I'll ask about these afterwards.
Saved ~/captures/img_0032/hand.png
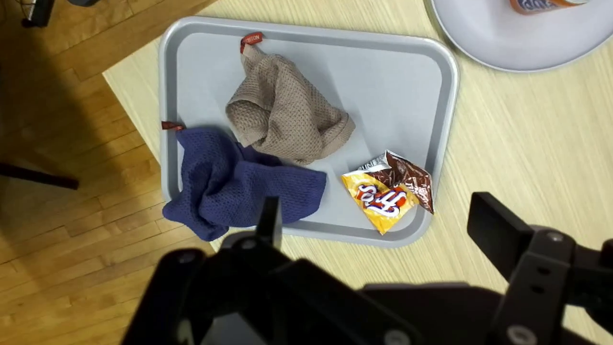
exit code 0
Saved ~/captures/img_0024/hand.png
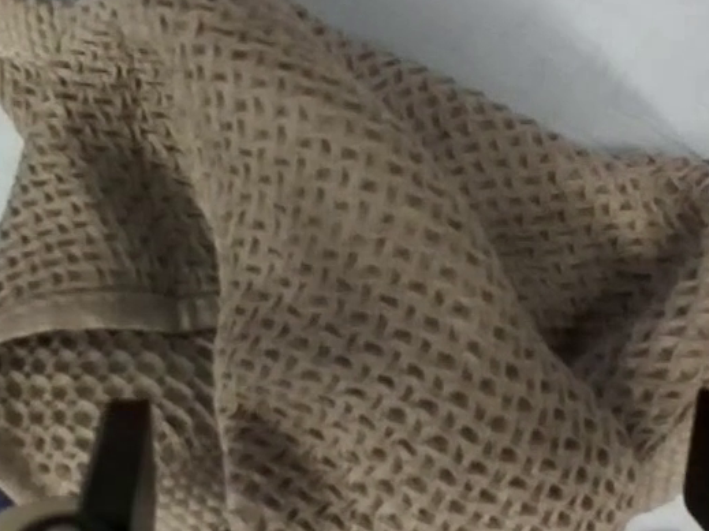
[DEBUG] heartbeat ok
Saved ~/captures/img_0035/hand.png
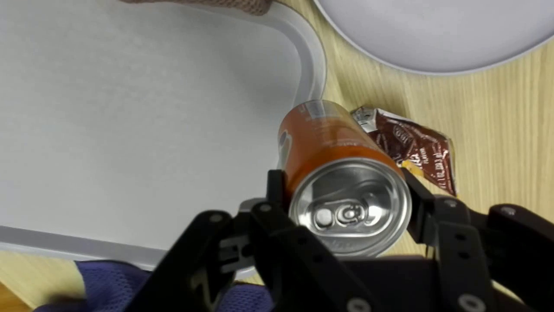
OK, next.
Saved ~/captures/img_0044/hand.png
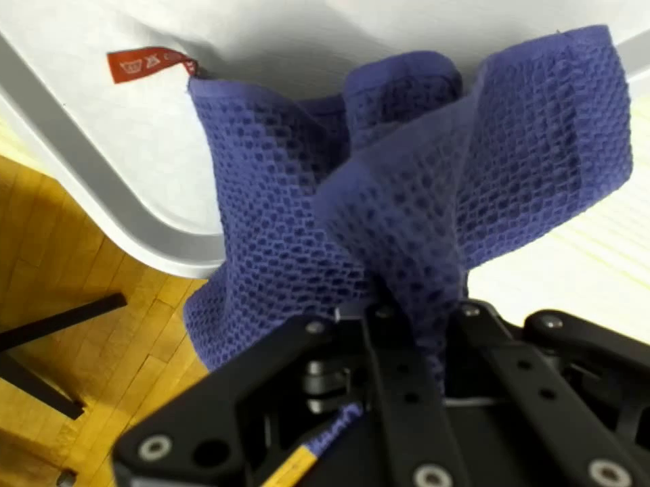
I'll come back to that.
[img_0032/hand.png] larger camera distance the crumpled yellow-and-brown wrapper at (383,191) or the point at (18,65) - The point at (18,65).
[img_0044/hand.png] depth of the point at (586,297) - 28.3cm.
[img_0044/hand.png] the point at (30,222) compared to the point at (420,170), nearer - The point at (420,170).
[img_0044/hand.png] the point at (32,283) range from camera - 127.9cm.
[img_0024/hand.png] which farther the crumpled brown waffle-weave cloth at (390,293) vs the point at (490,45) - The point at (490,45).
